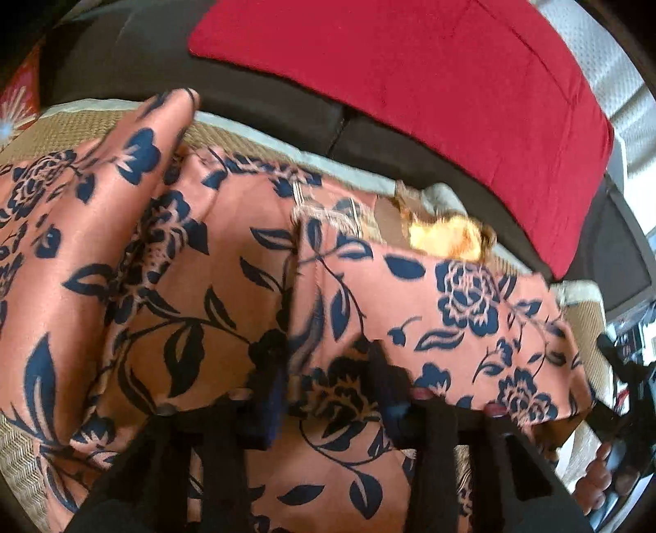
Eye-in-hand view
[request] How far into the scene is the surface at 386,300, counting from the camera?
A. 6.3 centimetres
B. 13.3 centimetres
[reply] B. 13.3 centimetres
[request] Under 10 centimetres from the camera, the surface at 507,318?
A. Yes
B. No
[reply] B. No
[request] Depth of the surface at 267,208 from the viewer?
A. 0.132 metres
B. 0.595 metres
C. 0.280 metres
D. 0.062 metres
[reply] A. 0.132 metres
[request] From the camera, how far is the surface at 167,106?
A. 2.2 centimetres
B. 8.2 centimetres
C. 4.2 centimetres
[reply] B. 8.2 centimetres
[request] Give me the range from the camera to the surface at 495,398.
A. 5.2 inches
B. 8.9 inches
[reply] A. 5.2 inches
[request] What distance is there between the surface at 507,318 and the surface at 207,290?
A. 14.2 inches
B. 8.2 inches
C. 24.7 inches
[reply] B. 8.2 inches
